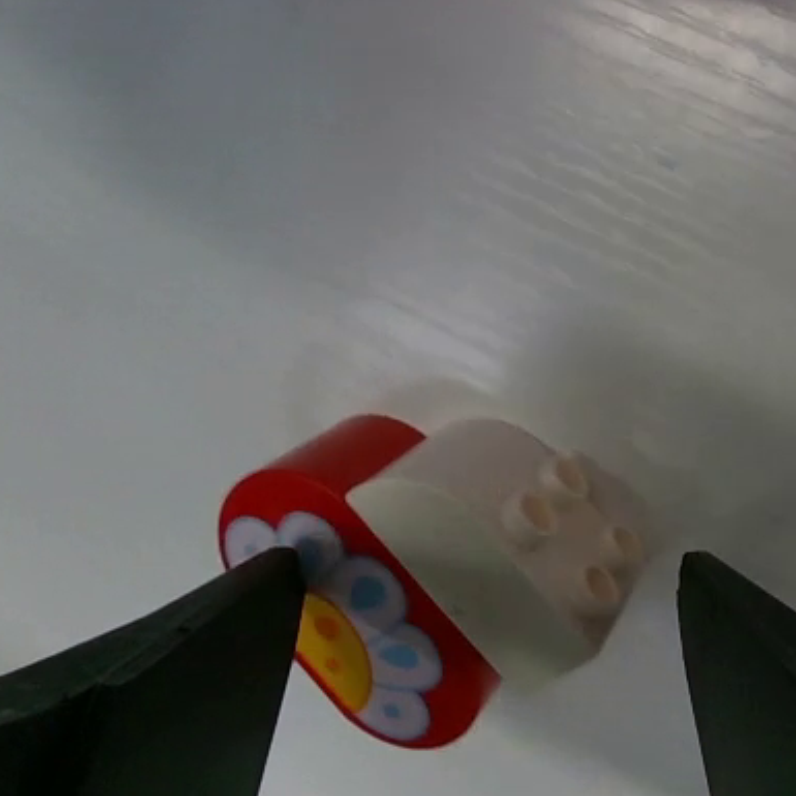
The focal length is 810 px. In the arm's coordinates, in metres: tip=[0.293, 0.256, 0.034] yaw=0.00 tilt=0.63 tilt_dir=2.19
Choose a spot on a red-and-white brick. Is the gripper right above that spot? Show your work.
Red-and-white brick: at (449, 573)
Spot straight below the gripper: (486, 567)
Offset right in the picture ≈ -0.001 m
Offset up in the picture ≈ 0.005 m
Picture right, in the arm's axes = (cos(yaw), sin(yaw)) = (cos(0.00), sin(0.00)) = (1.000, 0.000)
Picture up, in the arm's axes = (-sin(yaw), cos(yaw)) = (0.000, 1.000)
Move = offset right × picture right + offset up × picture up = -0.001 × (1.000, 0.000) + 0.005 × (0.000, 1.000) = (-0.001, 0.005) m
Target = tip + move = (0.293, 0.256) + (-0.001, 0.005) = (0.292, 0.261) m
Length of the move = √((-0.001)² + 0.005²) = 0.005 m
Lined up (within 0.02 m)? 0.005 < 0.02, so yes
